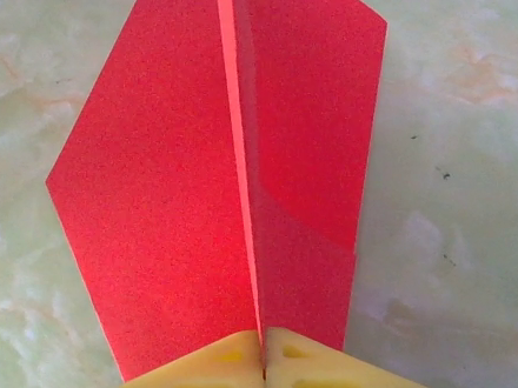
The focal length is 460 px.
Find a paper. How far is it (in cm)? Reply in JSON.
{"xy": [210, 166], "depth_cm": 14.9}
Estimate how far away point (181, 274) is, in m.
0.134
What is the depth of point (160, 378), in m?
0.072
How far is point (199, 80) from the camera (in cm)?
16.4
